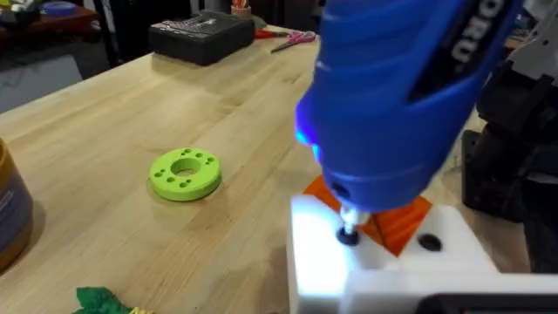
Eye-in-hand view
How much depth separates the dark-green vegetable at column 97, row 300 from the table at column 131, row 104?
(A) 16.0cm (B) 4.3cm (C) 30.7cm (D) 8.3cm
(C) 30.7cm
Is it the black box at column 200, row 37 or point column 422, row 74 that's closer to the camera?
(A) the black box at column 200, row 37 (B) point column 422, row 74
(B) point column 422, row 74
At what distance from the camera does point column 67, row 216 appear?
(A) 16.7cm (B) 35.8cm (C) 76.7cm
(B) 35.8cm
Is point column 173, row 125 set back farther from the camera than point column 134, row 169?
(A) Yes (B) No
(A) Yes
